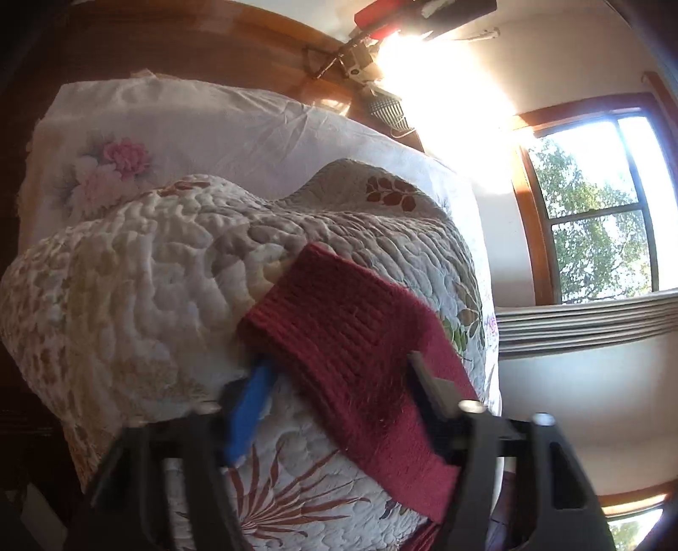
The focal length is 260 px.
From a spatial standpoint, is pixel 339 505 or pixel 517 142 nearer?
pixel 339 505

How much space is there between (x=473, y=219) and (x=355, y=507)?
48.77 inches

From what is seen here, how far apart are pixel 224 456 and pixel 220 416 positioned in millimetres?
13

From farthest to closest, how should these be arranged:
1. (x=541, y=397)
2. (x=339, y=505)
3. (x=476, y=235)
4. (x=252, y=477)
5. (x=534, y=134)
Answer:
(x=541, y=397) > (x=534, y=134) > (x=476, y=235) > (x=339, y=505) > (x=252, y=477)

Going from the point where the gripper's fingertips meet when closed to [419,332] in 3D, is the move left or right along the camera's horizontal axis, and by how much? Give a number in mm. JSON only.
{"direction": "right", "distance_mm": 42}

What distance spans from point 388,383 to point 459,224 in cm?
98.9

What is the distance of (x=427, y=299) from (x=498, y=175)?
186.8 centimetres

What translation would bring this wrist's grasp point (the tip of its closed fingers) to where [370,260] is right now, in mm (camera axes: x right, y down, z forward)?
(18, -51, 21)

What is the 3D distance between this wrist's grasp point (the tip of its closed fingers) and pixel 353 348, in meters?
0.018

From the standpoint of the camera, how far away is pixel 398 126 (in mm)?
1705

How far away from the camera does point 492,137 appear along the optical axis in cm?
141.8

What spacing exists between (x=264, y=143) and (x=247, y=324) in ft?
1.159

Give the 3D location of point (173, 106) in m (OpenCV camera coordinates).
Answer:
(-0.240, -0.262, 0.246)

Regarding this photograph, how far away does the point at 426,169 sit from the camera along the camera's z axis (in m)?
0.789

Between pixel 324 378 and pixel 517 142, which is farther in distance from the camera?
pixel 517 142

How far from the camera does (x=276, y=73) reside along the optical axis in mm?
1145

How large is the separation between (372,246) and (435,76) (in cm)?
225.7

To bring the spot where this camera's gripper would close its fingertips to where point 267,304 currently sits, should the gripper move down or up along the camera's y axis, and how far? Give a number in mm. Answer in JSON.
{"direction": "up", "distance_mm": 28}

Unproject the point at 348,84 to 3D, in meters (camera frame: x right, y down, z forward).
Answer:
(0.070, -1.618, 1.601)

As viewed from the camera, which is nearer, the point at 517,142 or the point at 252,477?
the point at 252,477

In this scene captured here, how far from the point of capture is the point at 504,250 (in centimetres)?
157.0

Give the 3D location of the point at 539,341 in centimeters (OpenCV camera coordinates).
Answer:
(134.8, 36.2, 134.4)

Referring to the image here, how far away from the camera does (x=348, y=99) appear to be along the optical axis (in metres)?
1.585

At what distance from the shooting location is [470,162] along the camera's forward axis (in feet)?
5.211

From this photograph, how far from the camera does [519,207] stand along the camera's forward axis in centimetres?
143.1

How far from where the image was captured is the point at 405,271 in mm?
173

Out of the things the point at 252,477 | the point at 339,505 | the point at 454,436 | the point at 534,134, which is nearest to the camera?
the point at 454,436
